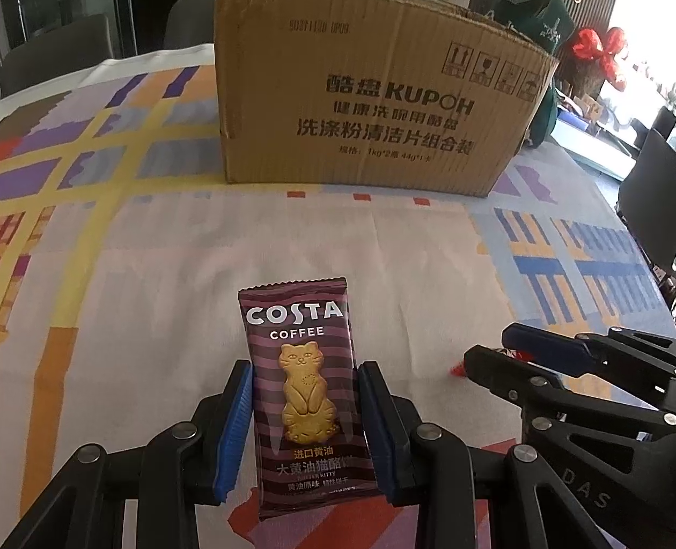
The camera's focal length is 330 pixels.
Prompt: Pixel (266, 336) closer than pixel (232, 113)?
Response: yep

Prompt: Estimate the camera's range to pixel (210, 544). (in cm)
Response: 10.1

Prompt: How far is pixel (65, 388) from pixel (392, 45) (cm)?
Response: 26.8

